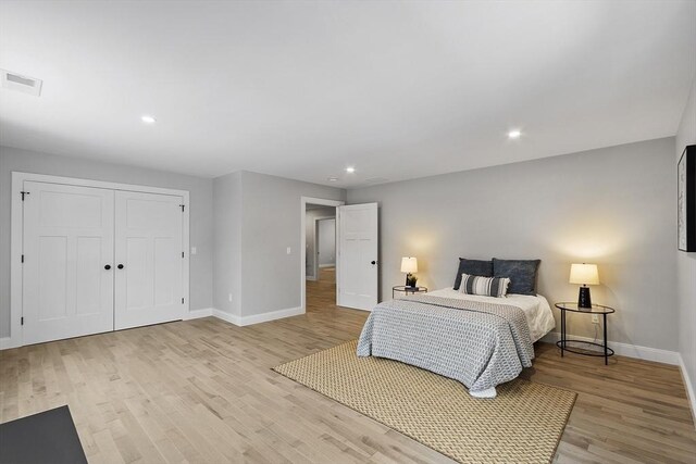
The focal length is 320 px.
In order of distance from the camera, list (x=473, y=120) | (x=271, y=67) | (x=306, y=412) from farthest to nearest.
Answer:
(x=473, y=120) > (x=306, y=412) > (x=271, y=67)

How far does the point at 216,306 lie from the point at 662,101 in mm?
5947

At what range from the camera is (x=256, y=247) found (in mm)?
5062

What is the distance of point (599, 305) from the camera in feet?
12.4

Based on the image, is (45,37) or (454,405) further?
(454,405)

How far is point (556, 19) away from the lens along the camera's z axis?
1.60 metres

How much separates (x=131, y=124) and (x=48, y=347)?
2965 mm

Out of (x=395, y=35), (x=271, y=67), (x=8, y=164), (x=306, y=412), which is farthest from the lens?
(x=8, y=164)

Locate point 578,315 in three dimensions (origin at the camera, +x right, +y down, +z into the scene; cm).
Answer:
(280, 102, 395)

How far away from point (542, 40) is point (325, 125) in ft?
5.92

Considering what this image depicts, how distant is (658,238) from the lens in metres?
3.48

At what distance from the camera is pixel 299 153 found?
157 inches

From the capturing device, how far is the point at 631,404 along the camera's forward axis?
99.7 inches

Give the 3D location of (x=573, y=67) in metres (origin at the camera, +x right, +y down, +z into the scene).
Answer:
(1.42, -1.04, 2.05)

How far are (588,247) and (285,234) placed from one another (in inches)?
168

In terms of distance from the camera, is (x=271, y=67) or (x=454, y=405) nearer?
(x=271, y=67)

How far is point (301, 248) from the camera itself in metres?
5.78

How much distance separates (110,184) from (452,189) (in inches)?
197

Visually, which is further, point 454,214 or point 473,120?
point 454,214

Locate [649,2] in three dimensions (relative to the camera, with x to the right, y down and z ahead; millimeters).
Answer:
(1396, -1061, 1500)

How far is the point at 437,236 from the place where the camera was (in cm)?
525

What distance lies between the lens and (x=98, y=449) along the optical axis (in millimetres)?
2006

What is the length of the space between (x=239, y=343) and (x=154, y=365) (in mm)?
946
